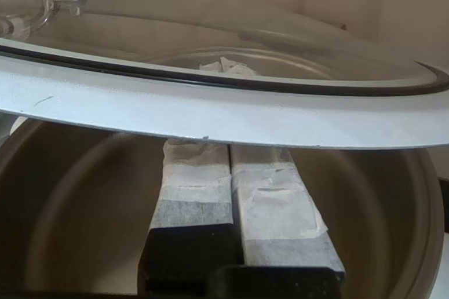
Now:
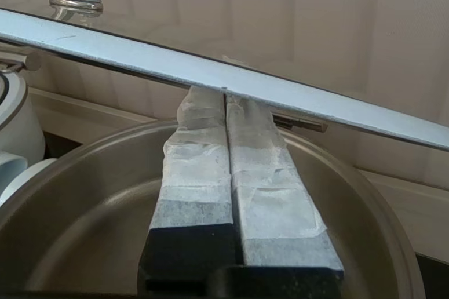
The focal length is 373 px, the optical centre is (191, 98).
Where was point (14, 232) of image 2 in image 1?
[23, 161]
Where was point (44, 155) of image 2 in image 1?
hidden
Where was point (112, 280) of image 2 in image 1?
[122, 209]
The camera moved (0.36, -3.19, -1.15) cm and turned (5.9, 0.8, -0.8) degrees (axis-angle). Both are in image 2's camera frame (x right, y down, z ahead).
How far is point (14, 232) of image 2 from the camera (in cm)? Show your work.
In image 1: (23, 161)
Lens distortion: small
Corrected for the turn = (23, 161) rotated by (-5.9, -0.8, 0.8) degrees = (12, 199)
Disparity in y = 199 - 232 = -33 px
Pixels from centre = 199 - 98 = 101 px
Depth = (focal length * move down - pixels from centre * move ahead) / disparity = (373 * (-3.19) - 101 * (-1.15)) / (-33) = (-1189.87 - (-116.15)) / (-33) = -1073.72 / (-33) = 32.5 cm
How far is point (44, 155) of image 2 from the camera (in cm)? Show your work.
In image 1: hidden, so can't triangulate
Depth ≈ 55.7 cm
